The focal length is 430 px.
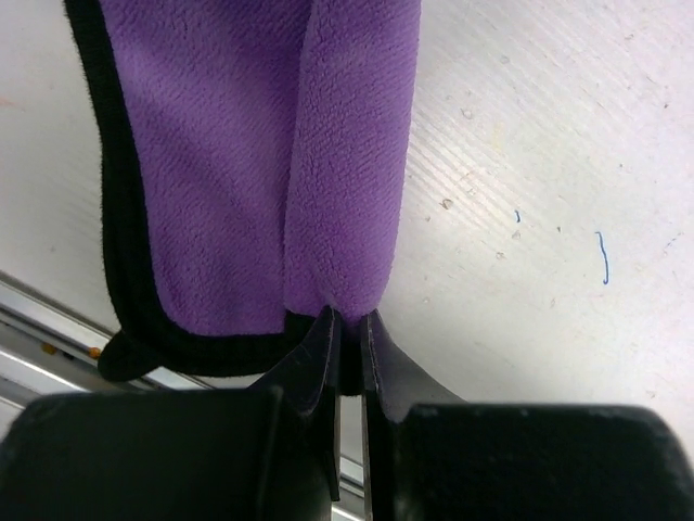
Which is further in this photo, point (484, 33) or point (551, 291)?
point (551, 291)

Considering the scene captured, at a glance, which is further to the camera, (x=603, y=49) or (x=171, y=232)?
(x=603, y=49)

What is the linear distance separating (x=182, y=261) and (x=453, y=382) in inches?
4.81

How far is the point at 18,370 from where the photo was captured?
0.537 ft

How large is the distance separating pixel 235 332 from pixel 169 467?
0.418 ft

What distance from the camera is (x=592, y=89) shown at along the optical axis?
170 mm

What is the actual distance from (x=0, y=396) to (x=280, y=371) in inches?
5.79

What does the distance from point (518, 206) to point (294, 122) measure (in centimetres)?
9.7

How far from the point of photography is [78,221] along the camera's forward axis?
15.9cm

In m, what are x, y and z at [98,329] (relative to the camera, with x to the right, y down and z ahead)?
(-0.102, 0.025, 0.167)

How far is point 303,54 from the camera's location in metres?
0.132

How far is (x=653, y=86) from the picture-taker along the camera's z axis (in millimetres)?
172

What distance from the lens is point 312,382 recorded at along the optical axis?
8.3 centimetres

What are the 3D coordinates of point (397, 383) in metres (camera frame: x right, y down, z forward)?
(0.008, 0.023, 0.083)

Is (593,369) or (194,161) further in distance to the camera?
(593,369)

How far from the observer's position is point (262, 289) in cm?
15.2

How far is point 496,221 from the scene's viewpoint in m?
0.176
